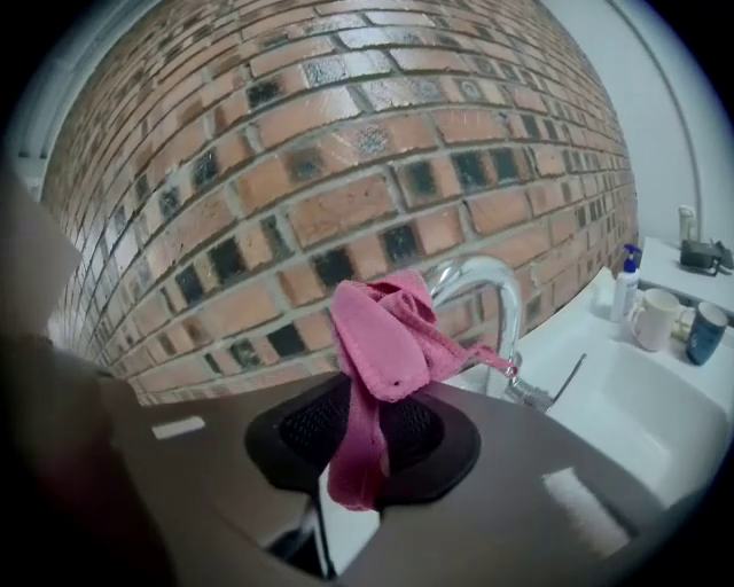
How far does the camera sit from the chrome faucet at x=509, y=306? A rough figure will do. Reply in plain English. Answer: The camera sees the chrome faucet at x=509, y=306 at a depth of 5 in.
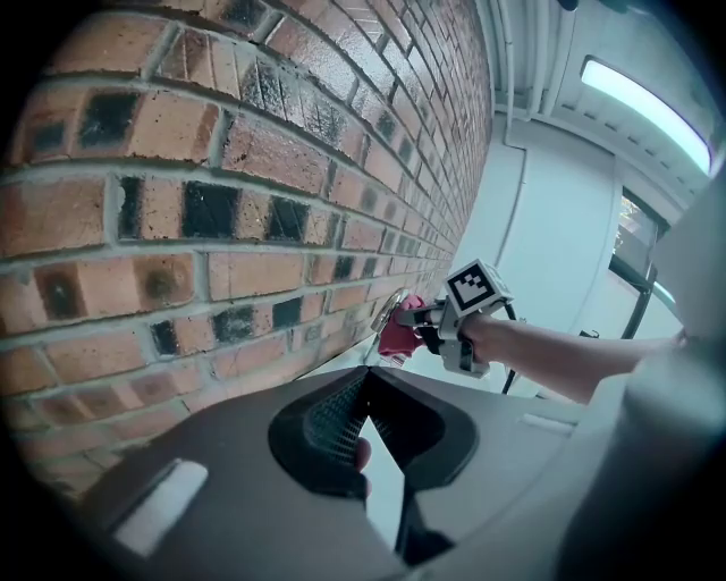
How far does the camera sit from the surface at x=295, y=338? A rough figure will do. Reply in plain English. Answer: The camera sees the surface at x=295, y=338 at a depth of 10 in.
